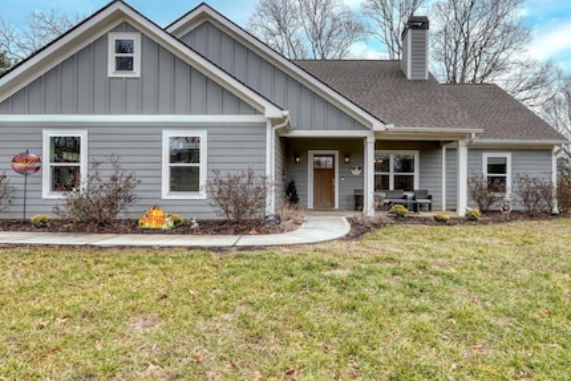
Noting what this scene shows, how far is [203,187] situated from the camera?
29.9ft

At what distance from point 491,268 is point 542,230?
15.7ft

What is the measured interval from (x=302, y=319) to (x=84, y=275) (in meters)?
3.11

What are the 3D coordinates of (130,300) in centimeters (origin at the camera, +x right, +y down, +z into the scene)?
(-164, 118, 413)

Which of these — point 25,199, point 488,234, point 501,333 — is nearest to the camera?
point 501,333

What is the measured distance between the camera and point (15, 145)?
31.1 feet

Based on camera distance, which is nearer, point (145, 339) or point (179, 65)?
point (145, 339)

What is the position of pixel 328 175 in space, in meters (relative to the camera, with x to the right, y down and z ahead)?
(1.62, -0.53, 13.13)

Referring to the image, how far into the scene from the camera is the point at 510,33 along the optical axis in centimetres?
2124

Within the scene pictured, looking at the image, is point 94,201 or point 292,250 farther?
point 94,201

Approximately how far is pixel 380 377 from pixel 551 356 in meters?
1.51

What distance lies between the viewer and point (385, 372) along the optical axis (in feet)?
8.73

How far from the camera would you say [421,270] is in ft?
16.4

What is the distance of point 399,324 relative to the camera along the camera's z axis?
3396 mm

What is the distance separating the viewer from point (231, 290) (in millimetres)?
4365

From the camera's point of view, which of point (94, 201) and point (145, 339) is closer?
point (145, 339)

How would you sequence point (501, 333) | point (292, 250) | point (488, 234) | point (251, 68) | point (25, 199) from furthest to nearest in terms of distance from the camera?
point (251, 68) > point (25, 199) > point (488, 234) > point (292, 250) > point (501, 333)

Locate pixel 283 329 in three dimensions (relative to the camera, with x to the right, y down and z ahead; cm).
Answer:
(0, 127, 337)

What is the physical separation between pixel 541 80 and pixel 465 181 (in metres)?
15.3

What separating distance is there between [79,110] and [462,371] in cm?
966

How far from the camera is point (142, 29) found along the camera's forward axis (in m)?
8.93

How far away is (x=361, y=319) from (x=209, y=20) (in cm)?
1094

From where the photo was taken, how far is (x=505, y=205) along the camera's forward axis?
1114cm
